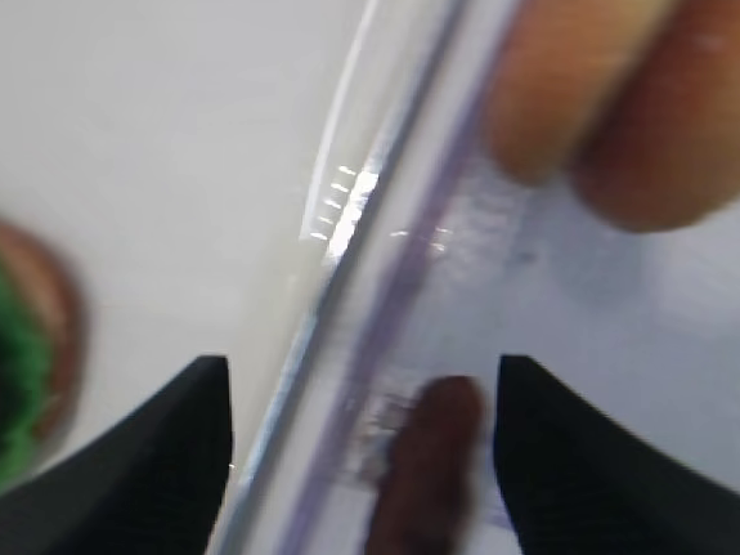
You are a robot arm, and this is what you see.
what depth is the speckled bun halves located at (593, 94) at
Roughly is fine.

11 centimetres

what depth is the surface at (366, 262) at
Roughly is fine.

23 centimetres

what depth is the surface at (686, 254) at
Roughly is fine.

23 centimetres

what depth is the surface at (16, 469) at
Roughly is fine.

24 centimetres

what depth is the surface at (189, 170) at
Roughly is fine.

23 centimetres

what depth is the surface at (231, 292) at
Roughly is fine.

23 centimetres

